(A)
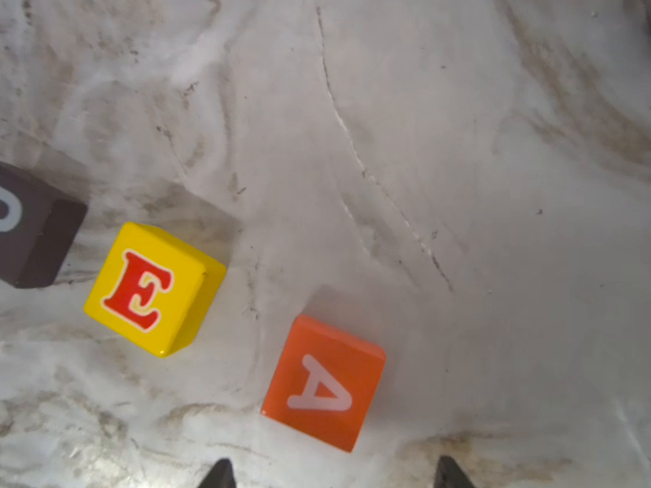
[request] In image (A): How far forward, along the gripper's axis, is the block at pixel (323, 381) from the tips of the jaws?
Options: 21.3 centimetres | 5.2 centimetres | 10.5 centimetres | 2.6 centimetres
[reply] 2.6 centimetres
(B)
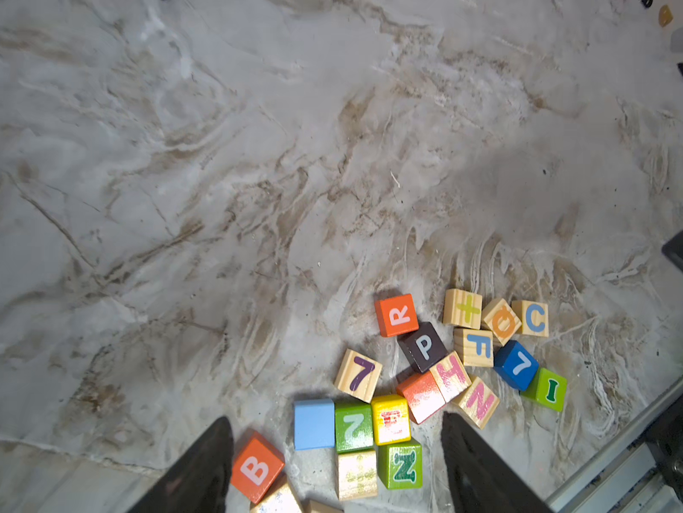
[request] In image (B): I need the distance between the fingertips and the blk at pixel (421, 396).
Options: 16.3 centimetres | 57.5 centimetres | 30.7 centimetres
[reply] 16.3 centimetres
